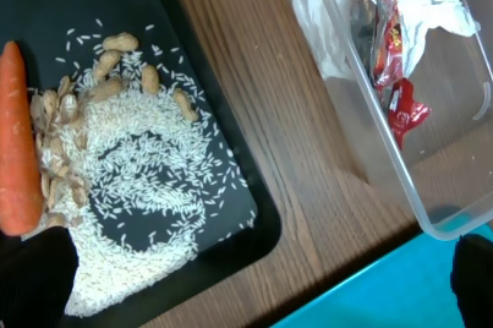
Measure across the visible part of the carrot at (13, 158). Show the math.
True size ≈ 12.8 cm
Edge pixels: (2, 51), (21, 234)
Size in pixels = sqrt((21 - 2)^2 + (234 - 51)^2) = 184 px
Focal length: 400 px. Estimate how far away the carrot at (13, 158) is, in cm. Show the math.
Depth = focal length * true size / size in pixels = 400 * 12.8 / 184 = 27.8 cm
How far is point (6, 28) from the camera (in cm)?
28.6
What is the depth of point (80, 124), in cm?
29.2
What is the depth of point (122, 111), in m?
0.304
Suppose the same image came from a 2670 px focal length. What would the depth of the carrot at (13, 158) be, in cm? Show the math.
Depth = focal length * true size / size in pixels = 2670 * 12.8 / 184 = 185.7 cm
